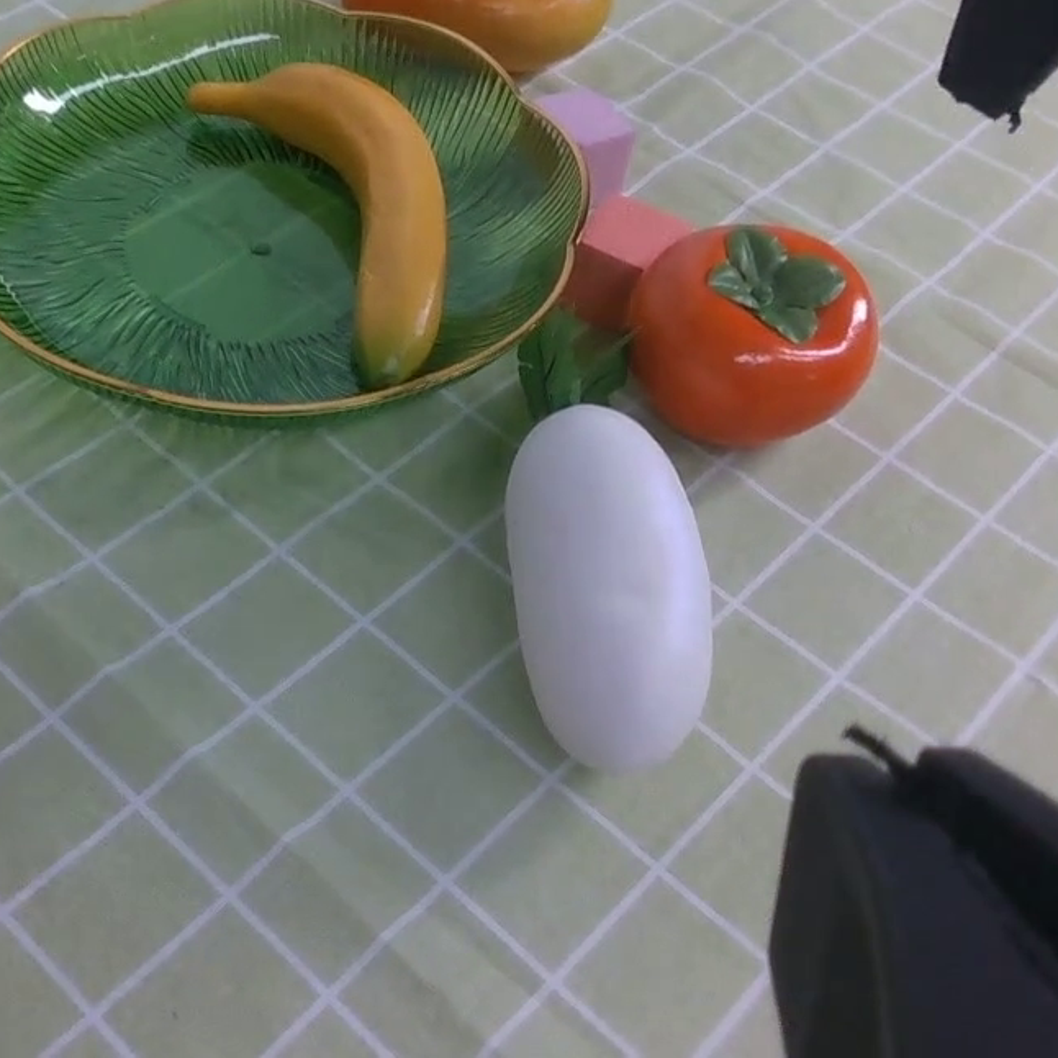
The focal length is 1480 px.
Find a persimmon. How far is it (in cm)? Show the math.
Pixel: (754, 298)
Edge pixels: (632, 336), (878, 336)
Span in pixels = 878 − 632 = 246 px
Actual span ≈ 8.1 cm
Depth = focal length × actual span / span in pixels = 1480 × 8.1 / 246 = 48.7 cm
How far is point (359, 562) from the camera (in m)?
0.509
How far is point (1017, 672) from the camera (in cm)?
49.5
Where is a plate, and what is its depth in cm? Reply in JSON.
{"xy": [143, 228], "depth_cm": 61.5}
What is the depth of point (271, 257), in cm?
60.5
